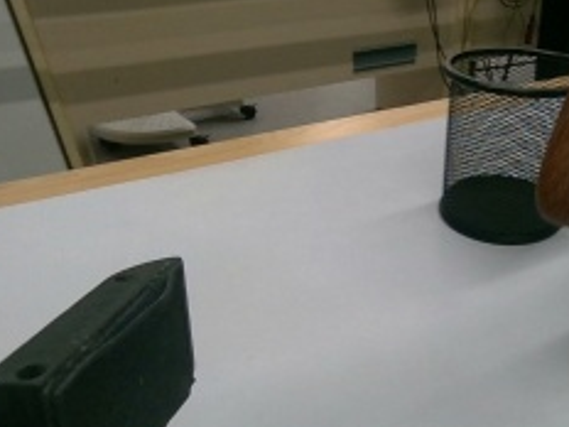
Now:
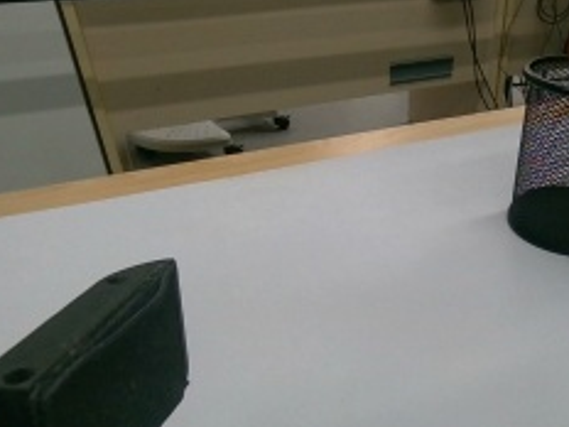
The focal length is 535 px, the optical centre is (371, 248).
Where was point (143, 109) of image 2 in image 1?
[101, 101]
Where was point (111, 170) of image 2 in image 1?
[71, 165]
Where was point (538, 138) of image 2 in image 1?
[465, 133]
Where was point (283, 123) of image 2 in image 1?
[249, 113]
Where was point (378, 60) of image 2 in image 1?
[341, 47]
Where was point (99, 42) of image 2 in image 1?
[51, 34]
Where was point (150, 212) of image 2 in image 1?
[87, 211]
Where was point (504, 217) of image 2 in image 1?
[435, 207]
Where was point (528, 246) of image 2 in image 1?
[457, 236]
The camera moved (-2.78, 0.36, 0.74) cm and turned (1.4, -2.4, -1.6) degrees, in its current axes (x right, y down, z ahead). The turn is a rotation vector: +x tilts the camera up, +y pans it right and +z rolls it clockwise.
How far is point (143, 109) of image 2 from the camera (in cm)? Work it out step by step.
In image 1: (101, 101)
Lens distortion: small
With the camera's turn undone = (101, 101) rotated by (-1.4, 2.4, 1.6) degrees = (134, 111)
Disparity in x = 134 - 143 = -9 px, too small to triangulate
Depth ≈ 135.1 cm
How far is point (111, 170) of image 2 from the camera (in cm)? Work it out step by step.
In image 1: (71, 165)
Lens distortion: small
With the camera's turn undone = (71, 165) rotated by (-1.4, 2.4, 1.6) degrees = (103, 172)
Disparity in x = 103 - 111 = -8 px, too small to triangulate
Depth ≈ 135.6 cm
